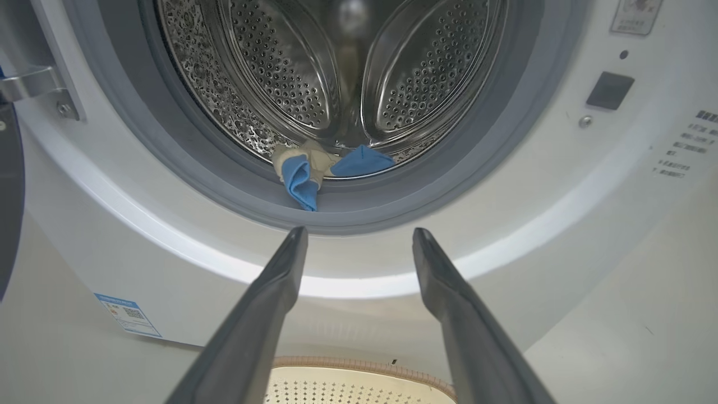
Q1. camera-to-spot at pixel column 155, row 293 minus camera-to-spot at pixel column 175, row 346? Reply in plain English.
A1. Just about -4.2in.

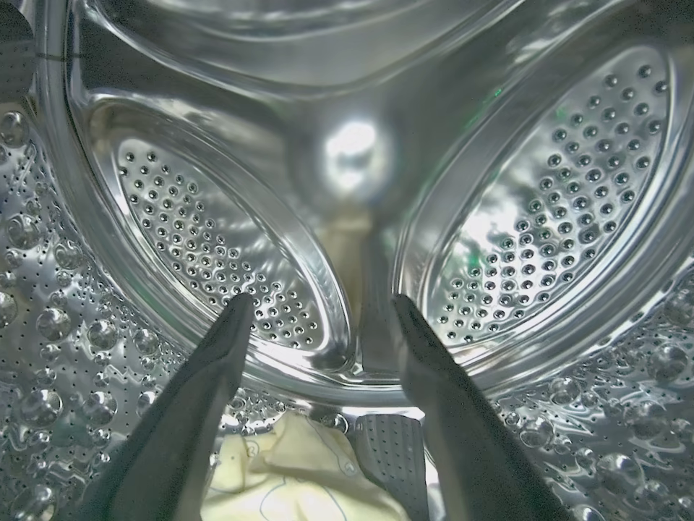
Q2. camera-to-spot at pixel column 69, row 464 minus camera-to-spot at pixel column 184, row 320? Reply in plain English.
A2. Just about -5.0in.

